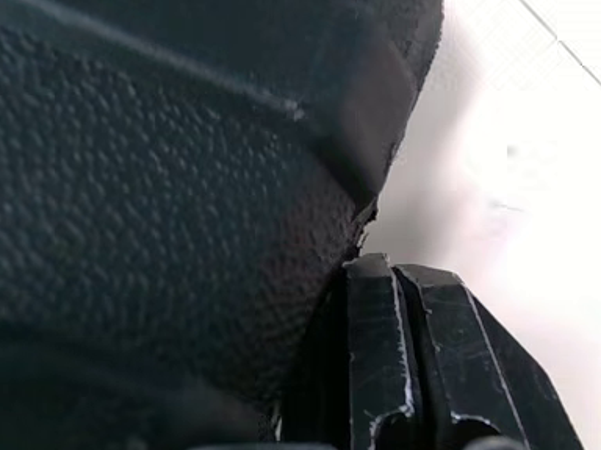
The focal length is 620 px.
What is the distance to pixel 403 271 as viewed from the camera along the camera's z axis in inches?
3.37

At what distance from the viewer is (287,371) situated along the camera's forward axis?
0.065 m

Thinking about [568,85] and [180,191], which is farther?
[568,85]

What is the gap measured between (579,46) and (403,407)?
11.7 centimetres

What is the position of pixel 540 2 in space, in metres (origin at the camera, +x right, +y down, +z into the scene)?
(0.057, -0.053, 0.145)

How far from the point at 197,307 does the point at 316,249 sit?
13 millimetres

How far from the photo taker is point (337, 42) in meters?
0.065

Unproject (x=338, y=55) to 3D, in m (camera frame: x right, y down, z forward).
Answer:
(0.004, -0.018, 0.065)

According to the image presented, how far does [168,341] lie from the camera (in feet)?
0.204

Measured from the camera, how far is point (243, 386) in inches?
2.50

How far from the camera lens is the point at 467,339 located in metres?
0.070

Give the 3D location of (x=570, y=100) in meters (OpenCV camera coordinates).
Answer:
(0.065, -0.030, 0.144)

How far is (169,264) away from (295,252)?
12 mm

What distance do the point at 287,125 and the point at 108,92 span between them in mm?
17

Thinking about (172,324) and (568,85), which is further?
(568,85)

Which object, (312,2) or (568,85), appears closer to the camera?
(312,2)

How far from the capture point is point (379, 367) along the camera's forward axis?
2.64 inches

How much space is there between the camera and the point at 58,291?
0.063 meters

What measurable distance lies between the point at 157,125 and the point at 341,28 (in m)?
0.022

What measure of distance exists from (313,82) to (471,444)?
0.040m

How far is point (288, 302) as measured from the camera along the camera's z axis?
6.4 centimetres
